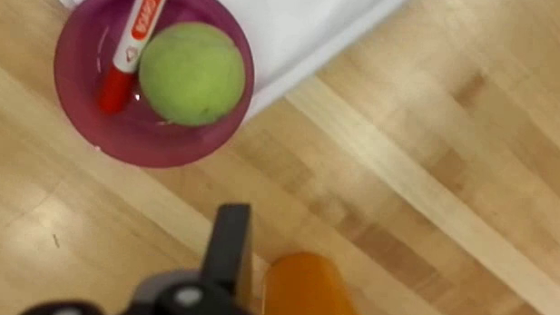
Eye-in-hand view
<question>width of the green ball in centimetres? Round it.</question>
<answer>6 cm.</answer>
